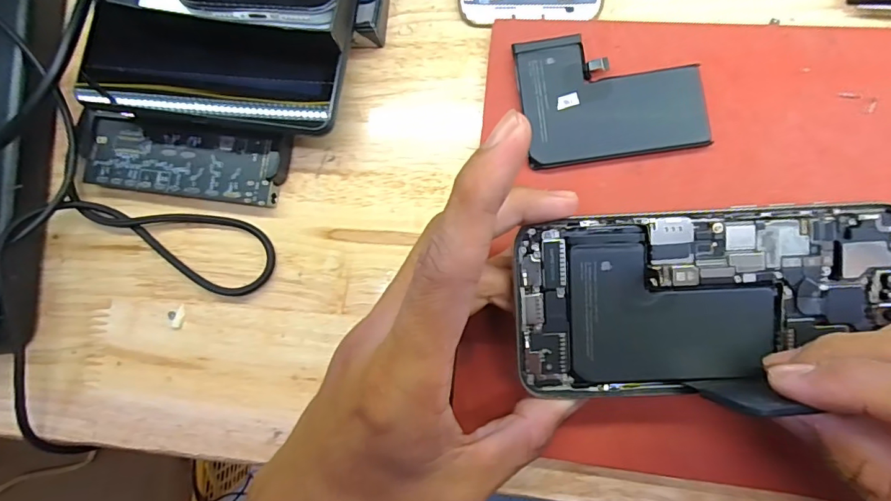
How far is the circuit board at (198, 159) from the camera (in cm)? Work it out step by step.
Edge pixels: (80, 146), (287, 172)
True span: about 10.3 cm
Apparent span = sqrt((287 - 80)^2 + (172 - 146)^2) = 209 px
Focal length: about 480 px
Distance from the camera = focal length * true span / apparent span = 480 * 10.3 / 209 = 23.7 cm
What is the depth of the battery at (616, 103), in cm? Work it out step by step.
Edge pixels: (520, 107), (701, 82)
True span: about 8.0 cm
Apparent span = sqrt((701 - 520)^2 + (107 - 82)^2) = 183 px
Distance from the camera = focal length * true span / apparent span = 480 * 8.0 / 183 = 21.0 cm
